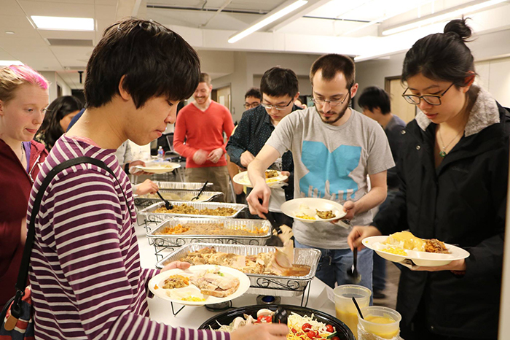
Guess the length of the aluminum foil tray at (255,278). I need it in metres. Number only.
0.43
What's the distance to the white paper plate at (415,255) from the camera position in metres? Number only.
1.49
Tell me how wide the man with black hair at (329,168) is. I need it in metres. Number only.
0.53
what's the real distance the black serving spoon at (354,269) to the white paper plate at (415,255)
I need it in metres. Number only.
0.21
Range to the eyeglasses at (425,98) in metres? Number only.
1.62
